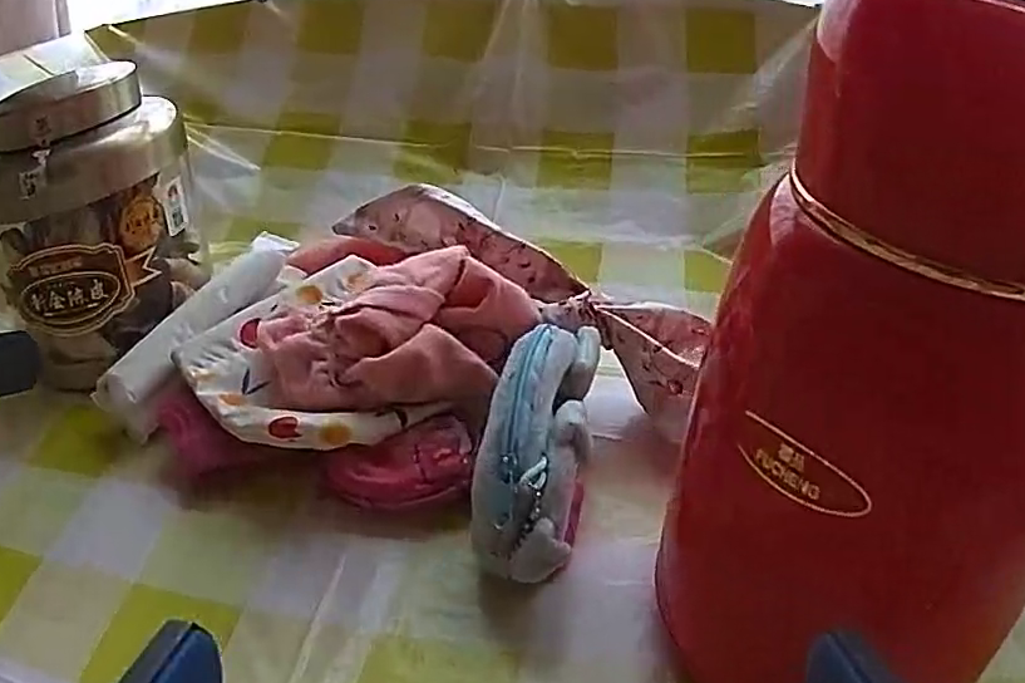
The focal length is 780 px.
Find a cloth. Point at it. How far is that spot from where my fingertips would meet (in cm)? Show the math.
Where the fingertips would meet: at (520, 621), depth ≈ 12.9 cm
Cloth: at (429, 327), depth ≈ 31.8 cm
Forward = object depth − fingertip depth = 31.8 − 12.9 = 18.9 cm
Right of the fingertips ≈ -3.6 cm
Down from the fingertips ≈ -7.0 cm
Distance = √(forward² + right² + down²) = √(18.9² + (-3.6)² + (-7.0)²) = 20.5 cm
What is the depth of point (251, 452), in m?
0.335
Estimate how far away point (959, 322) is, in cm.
15.0
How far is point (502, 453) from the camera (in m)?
0.267
